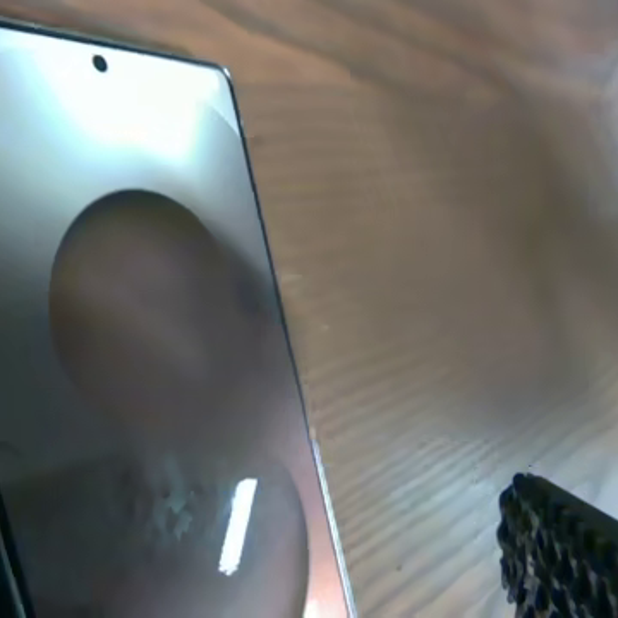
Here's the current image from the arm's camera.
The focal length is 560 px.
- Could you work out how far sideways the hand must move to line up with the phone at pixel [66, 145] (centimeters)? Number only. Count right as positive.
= -3.5
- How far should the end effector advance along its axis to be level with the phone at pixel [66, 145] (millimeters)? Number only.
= 36
